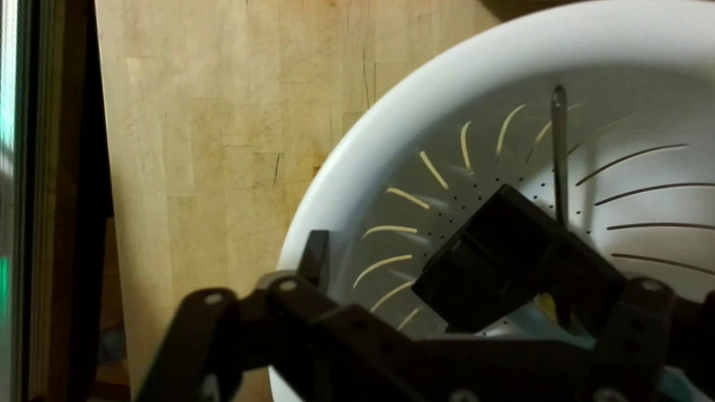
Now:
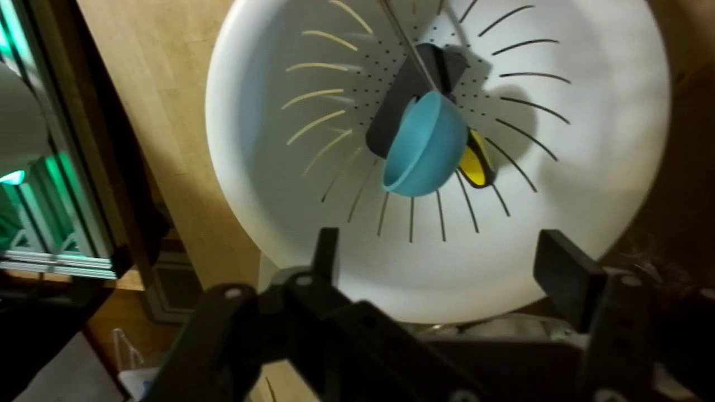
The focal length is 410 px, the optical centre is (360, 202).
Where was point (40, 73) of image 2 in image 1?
[16, 157]
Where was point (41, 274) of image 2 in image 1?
out of view
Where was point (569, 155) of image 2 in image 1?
out of view
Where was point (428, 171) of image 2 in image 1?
hidden
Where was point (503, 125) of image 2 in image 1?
hidden
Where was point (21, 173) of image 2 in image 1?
out of view
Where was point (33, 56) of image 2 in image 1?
[17, 134]
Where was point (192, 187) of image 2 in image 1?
hidden
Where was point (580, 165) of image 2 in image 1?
out of view
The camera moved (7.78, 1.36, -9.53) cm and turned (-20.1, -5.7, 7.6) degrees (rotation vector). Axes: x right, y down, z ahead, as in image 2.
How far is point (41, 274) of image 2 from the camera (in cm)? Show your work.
In image 1: out of view, so can't triangulate
Depth ≈ 63.2 cm
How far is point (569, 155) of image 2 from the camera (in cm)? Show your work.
In image 1: out of view, so can't triangulate
Depth ≈ 29.1 cm
